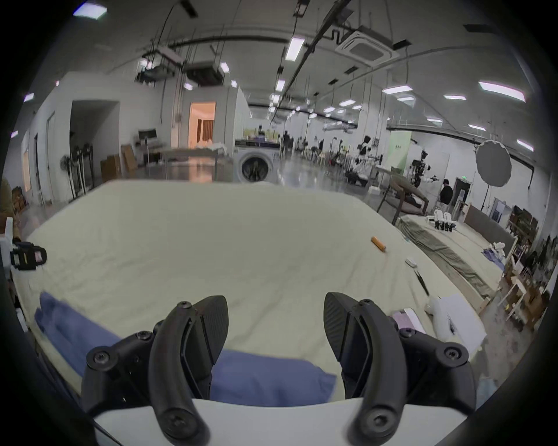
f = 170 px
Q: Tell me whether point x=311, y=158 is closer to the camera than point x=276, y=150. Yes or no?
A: No
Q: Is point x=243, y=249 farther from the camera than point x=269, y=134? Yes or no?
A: No
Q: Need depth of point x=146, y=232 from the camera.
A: 43.2 cm
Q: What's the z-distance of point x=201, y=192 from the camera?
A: 79.7 cm
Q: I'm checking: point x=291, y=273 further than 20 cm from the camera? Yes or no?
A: Yes
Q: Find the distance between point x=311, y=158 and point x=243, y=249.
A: 796.6 cm
